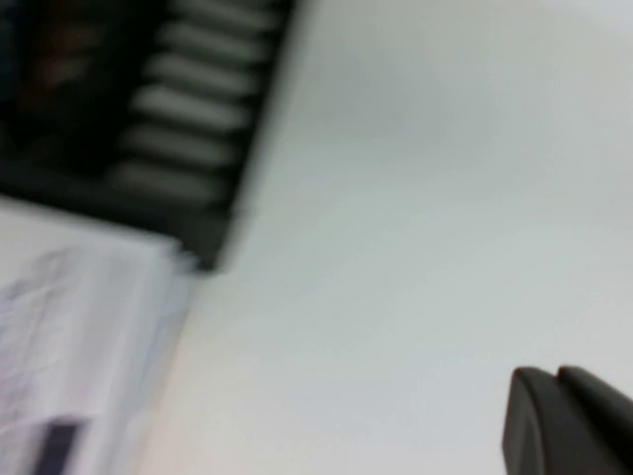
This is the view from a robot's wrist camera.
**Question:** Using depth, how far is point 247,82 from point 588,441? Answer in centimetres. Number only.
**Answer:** 33.6

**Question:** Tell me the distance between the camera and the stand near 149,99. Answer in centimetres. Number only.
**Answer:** 36.4

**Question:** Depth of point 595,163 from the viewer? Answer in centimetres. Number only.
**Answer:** 43.4

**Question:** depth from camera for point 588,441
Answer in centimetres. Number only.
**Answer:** 8.7

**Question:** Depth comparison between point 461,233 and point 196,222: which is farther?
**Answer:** point 461,233

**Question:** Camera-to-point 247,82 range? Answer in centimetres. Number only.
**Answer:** 38.3

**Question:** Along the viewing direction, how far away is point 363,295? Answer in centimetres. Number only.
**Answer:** 36.5

